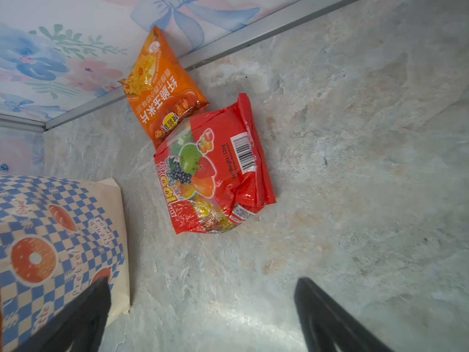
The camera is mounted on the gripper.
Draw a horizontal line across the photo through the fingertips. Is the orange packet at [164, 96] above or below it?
above
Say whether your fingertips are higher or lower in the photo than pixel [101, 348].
higher
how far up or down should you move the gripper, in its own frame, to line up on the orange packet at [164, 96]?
5.5 cm up
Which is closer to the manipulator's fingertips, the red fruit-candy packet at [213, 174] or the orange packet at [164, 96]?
red fruit-candy packet
